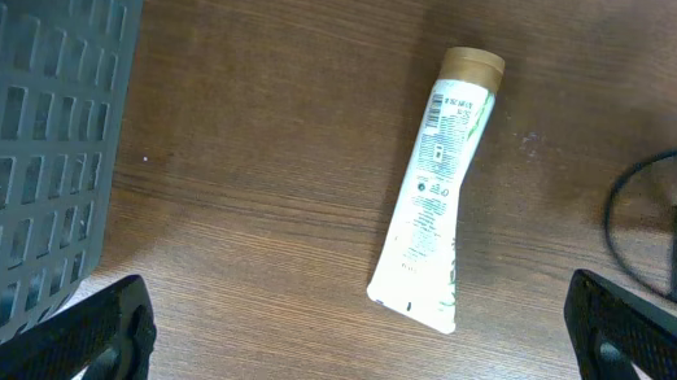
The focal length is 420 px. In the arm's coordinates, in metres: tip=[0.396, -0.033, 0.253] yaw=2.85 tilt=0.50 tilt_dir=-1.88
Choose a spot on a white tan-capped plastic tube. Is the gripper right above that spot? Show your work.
White tan-capped plastic tube: at (414, 278)
Spot straight below the gripper: (356, 200)
Error right in the picture ~ 0.045 m
Error up in the picture ~ -0.056 m
Picture right, in the arm's axes = (cos(yaw), sin(yaw)) = (cos(2.85), sin(2.85)) = (-0.958, 0.287)
Picture up, in the arm's axes = (-sin(yaw), cos(yaw)) = (-0.287, -0.958)
Move = error right * picture right + error up * picture up = 0.045 * (-0.958, 0.287) + (-0.056) * (-0.287, -0.958) = (-0.027, 0.067) m
New position = tip + move = (0.396, -0.033) + (-0.027, 0.067) = (0.369, 0.034) m
Length of the move = sqrt((-0.027)**2 + 0.067**2) = 0.072 m
Lined up (within 0.02 m)? 0.072 >= 0.02, so no
